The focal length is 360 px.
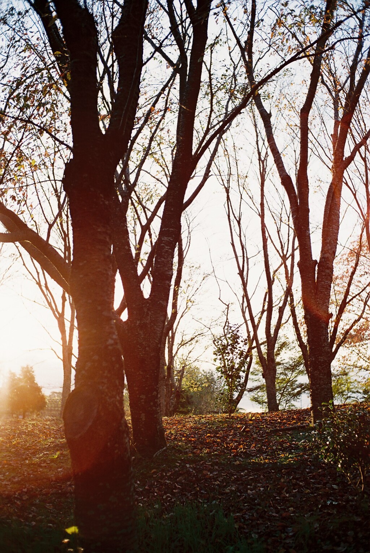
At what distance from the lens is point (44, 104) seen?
231 inches

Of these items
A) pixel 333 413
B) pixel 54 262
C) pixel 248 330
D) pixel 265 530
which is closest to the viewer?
pixel 265 530

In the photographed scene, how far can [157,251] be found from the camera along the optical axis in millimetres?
6645

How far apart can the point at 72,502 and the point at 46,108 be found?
21.6ft

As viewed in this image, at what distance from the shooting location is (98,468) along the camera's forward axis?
10.1 feet

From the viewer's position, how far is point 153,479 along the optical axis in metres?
5.48

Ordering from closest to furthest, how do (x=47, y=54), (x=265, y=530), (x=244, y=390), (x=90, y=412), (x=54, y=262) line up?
(x=90, y=412)
(x=265, y=530)
(x=54, y=262)
(x=47, y=54)
(x=244, y=390)

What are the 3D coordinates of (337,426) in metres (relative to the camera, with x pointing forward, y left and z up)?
(4.55, -1.93, -1.89)

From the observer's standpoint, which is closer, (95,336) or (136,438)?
(95,336)

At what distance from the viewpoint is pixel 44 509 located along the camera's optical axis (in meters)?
4.79

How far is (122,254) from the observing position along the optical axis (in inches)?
269

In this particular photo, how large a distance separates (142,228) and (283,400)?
21.8m

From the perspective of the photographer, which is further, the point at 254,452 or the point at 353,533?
the point at 254,452

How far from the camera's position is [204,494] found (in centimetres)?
489

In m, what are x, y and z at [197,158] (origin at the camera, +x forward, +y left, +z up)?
(6.86, -0.23, 2.26)

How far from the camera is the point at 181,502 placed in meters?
4.70

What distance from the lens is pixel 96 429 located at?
3.15m

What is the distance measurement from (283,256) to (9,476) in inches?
483

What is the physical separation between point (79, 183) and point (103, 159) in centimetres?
40

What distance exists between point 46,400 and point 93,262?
21358 millimetres

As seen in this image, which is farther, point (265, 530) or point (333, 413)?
point (333, 413)

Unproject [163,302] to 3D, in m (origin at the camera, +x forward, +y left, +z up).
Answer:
(6.54, 0.39, -0.47)

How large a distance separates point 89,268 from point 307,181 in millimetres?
6376
